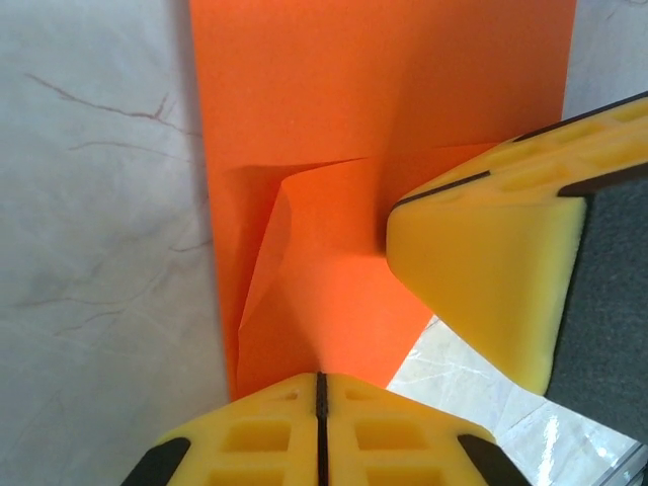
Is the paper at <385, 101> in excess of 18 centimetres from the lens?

No.

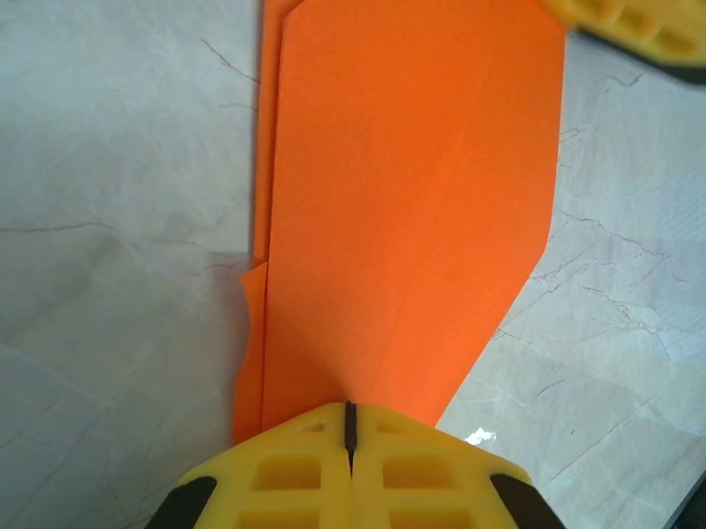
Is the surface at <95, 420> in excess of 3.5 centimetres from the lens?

Yes.

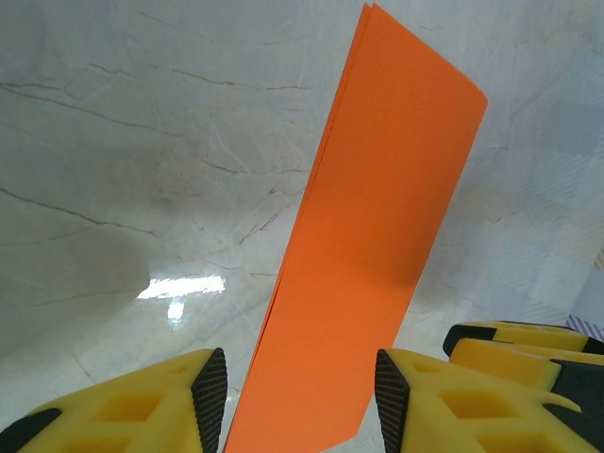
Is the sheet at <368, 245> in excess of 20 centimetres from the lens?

No.

